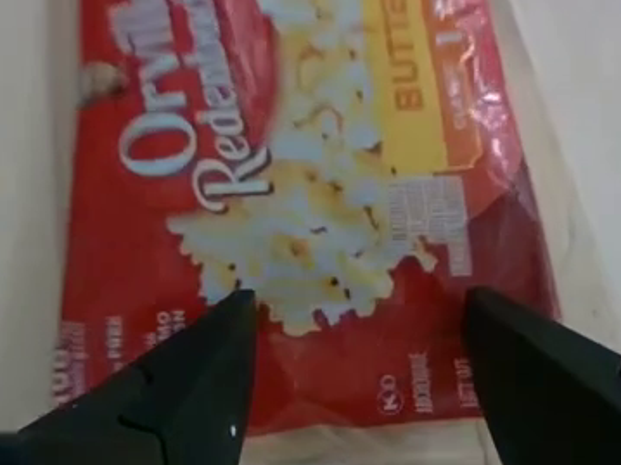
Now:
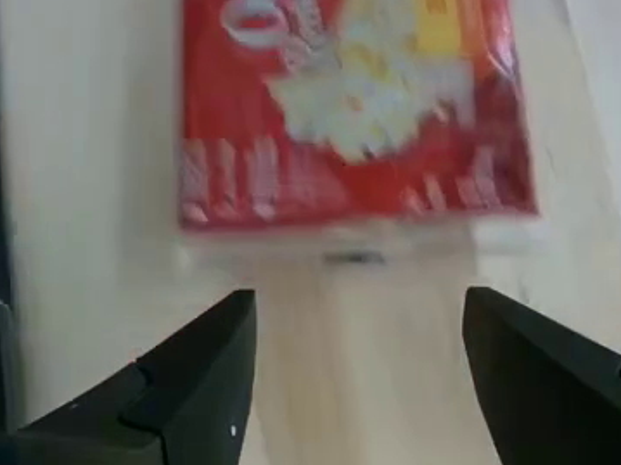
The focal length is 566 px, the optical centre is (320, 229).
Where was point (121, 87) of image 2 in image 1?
[12, 237]
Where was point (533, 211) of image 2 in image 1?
hidden
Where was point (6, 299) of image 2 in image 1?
out of view
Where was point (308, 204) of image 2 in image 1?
hidden
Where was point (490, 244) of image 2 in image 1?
hidden
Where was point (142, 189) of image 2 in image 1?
[30, 375]
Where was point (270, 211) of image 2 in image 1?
hidden
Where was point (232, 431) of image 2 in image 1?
on the gripper
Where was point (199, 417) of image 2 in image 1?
on the gripper
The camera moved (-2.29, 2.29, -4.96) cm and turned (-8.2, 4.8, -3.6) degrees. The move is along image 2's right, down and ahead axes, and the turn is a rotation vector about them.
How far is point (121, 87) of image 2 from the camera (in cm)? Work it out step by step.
Match in image 1: (12, 237)
Lens distortion: small
With the camera's turn undone = (12, 237) rotated by (8.2, -4.8, 3.6) degrees = (-54, 132)
Parallax in x = -54 - 121 = -175 px
Pixels from centre = -54 - 320 = -374 px
Depth = (focal length × move right - pixels from centre × move ahead) / parallax = (566 × (-2.29) - (-374) × (-4.96)) / (-175) = (-1296.14 - 1855.04) / (-175) = -3151.18 / (-175) = 18.0 cm
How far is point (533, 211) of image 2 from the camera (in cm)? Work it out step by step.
Match in image 1: hidden, so can't triangulate
Estimated depth ≈ 15.9 cm
